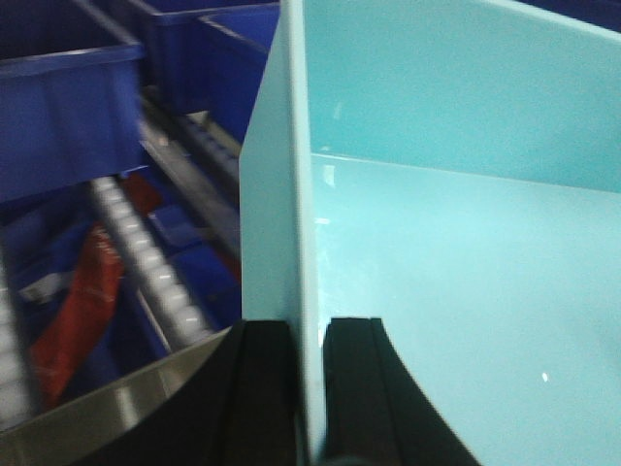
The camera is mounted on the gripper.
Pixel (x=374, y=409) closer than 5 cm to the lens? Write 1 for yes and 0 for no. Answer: 0
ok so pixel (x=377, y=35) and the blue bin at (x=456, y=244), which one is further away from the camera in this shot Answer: Probably the blue bin at (x=456, y=244).
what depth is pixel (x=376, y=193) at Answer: Close to 25.3 cm.
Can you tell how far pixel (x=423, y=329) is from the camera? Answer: Roughly 21.8 cm from the viewpoint.
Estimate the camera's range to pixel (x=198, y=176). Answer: About 67.3 cm.
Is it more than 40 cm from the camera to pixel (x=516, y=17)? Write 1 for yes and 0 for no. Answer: 0
